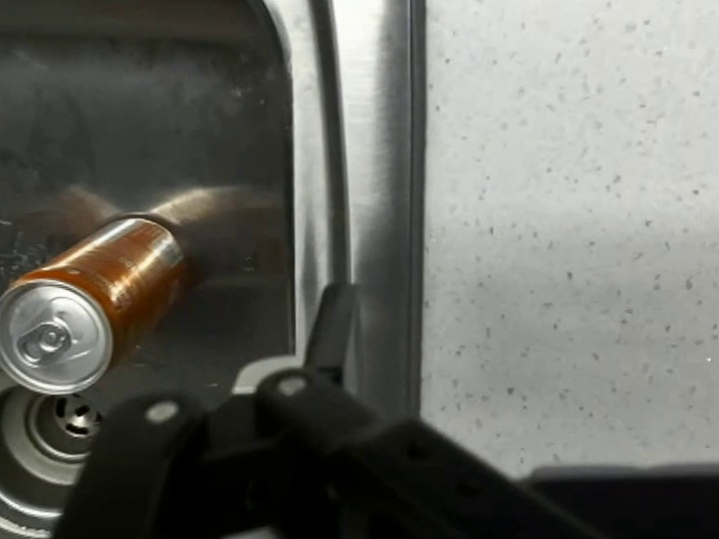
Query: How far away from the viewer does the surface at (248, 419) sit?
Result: Approximately 11.6 cm.
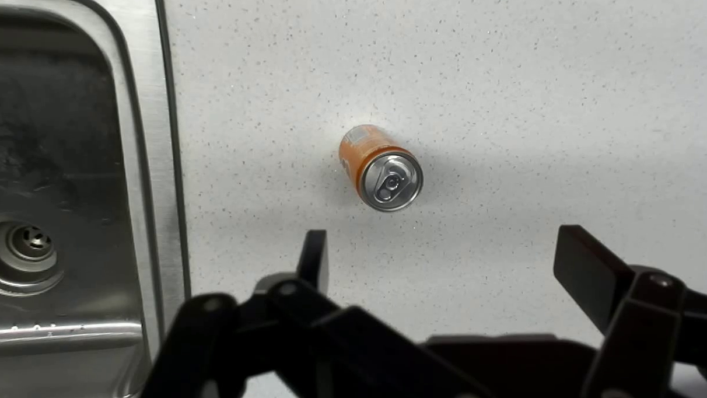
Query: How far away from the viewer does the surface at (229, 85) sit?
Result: Approximately 39.5 cm.
